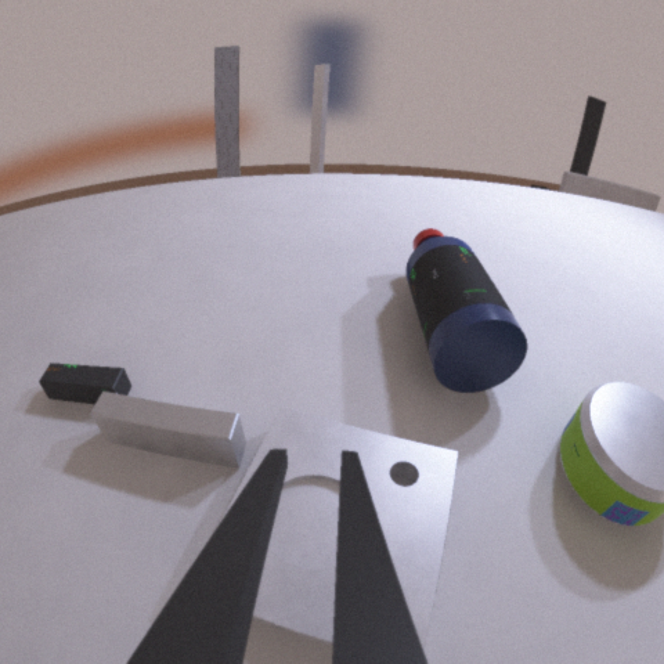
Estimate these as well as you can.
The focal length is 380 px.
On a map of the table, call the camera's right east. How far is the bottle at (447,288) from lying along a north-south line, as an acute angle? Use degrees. 2
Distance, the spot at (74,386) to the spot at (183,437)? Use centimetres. 9
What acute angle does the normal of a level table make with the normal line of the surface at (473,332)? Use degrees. 90
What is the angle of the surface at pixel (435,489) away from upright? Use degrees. 90
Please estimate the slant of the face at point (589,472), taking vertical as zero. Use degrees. 0
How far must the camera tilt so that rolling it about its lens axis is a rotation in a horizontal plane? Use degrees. 51
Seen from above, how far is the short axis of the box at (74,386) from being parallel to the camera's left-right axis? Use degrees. 88
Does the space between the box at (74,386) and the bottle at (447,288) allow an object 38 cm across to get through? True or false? False.
